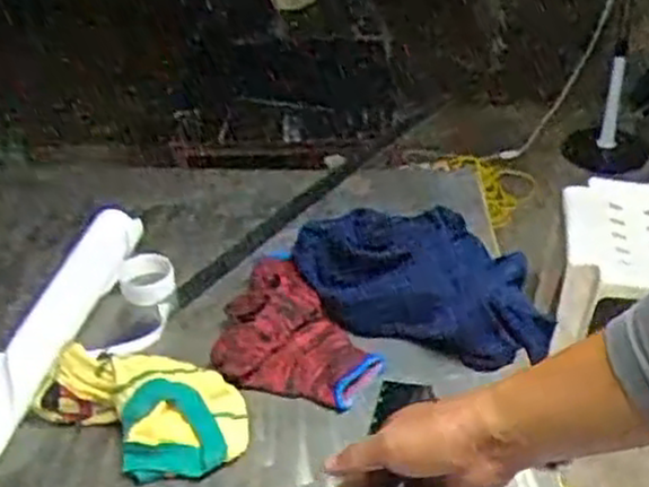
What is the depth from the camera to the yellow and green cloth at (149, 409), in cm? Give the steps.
Opposite edges: (38, 393), (248, 446)
Physical size parallel to the image plane ≈ 18.1 cm
Size in pixels = √((248 - 38)² + (446 - 393)²) = 217 px
Focal length ≈ 880 px
Distance from the camera = focal length × physical size / size in pixels = 880 × 18.1 / 217 = 73.4 cm
